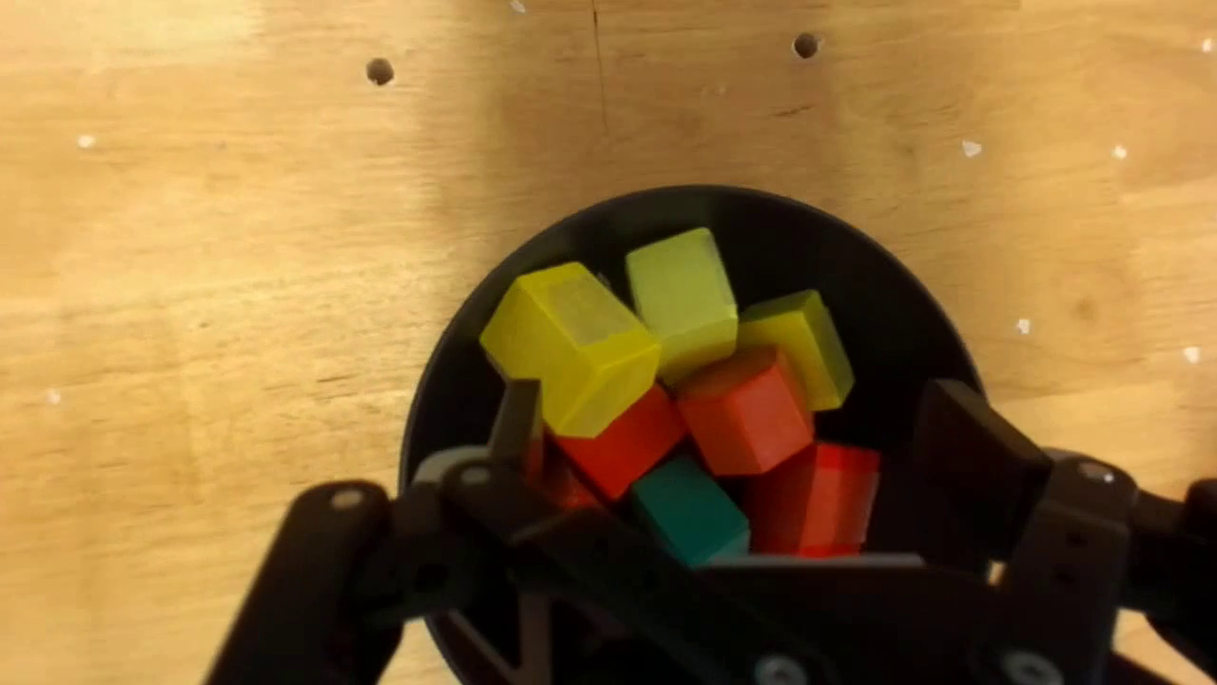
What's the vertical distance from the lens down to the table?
Approx. 257 mm.
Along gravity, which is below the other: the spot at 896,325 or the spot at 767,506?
The spot at 767,506.
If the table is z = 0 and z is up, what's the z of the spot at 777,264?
Approx. 44 mm.
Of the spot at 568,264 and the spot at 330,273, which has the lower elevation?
The spot at 330,273.
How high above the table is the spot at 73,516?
Approx. 0 mm.
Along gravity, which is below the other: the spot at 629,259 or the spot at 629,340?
The spot at 629,259.
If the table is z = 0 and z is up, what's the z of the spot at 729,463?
Approx. 49 mm.
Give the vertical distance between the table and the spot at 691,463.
Approx. 34 mm.
